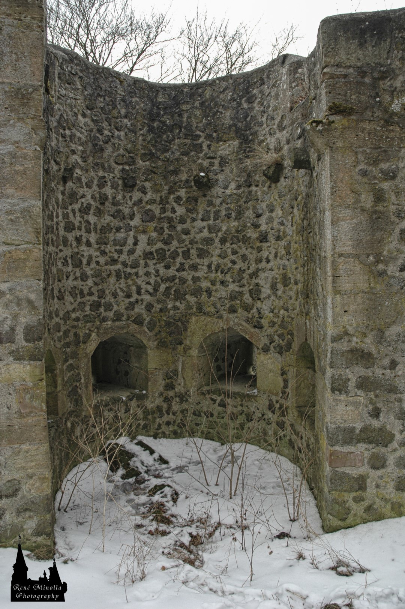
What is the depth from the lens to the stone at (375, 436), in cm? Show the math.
Edge pixels: (356, 433), (393, 439)
Actual span across the line of sight ≈ 28.5 cm
Span in pixels = √((393 - 356)² + (439 - 433)²) = 37 px
Focal length ≈ 460 px
Depth = focal length × actual span / span in pixels = 460 × 28.5 / 37 = 354.3 cm
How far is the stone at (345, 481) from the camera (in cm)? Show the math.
Edge pixels: (329, 480), (366, 484)
Actual span across the line of sight ≈ 28.7 cm
Span in pixels = √((366 - 329)² + (484 - 480)²) = 37 px
Depth = focal length × actual span / span in pixels = 460 × 28.7 / 37 = 356.8 cm
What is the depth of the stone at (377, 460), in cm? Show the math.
Edge pixels: (368, 460), (386, 460)
Actual span across the line of sight ≈ 14.2 cm
Span in pixels = 386 - 368 = 18 px
Depth = focal length × actual span / span in pixels = 460 × 14.2 / 18 = 362.9 cm
